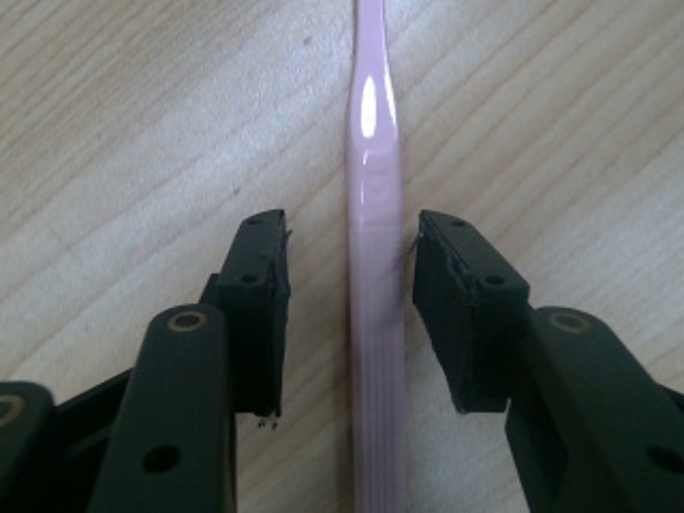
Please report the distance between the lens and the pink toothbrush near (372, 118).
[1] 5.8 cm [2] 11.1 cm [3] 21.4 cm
2
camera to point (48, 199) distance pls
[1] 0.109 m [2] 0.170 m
1
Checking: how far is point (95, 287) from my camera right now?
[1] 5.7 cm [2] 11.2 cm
2
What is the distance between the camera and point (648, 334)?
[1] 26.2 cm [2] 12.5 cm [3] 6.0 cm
2
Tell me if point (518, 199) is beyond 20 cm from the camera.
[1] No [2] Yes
1
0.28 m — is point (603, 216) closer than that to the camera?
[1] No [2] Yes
2
